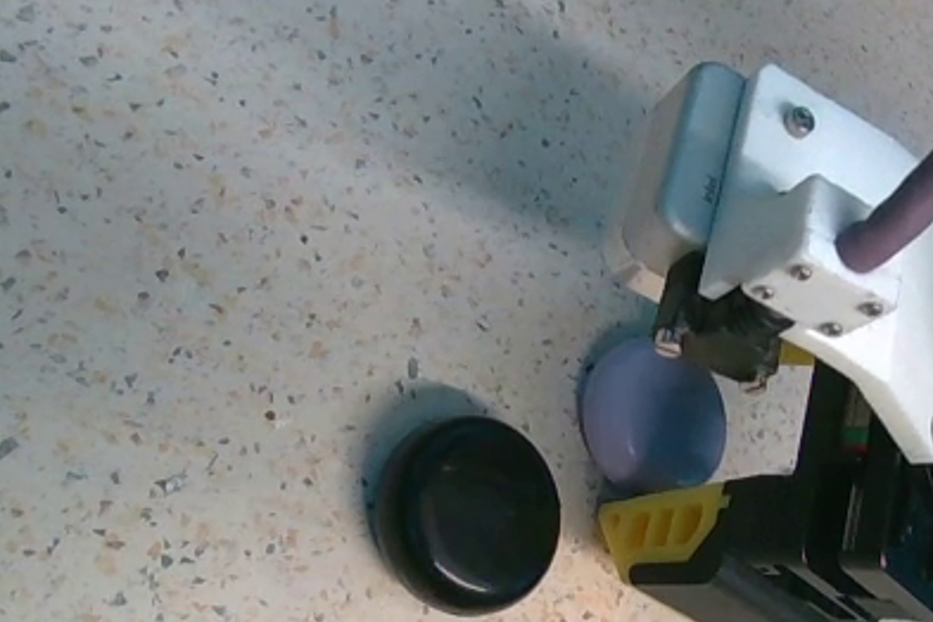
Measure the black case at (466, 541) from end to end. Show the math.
Real span ≈ 4.8 cm
Opposite edges: (466, 416), (466, 616)
Apparent span = 616 - 416 = 200 px
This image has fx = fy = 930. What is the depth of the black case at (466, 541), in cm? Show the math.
Distance = focal length · real span / apparent span = 930 · 4.8 / 200 = 22.3 cm
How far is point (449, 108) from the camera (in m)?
0.26
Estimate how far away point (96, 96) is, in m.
0.20
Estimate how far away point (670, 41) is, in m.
0.33
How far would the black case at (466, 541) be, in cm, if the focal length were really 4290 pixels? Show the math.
Distance = focal length · real span / apparent span = 4290 · 4.8 / 200 = 103.0 cm
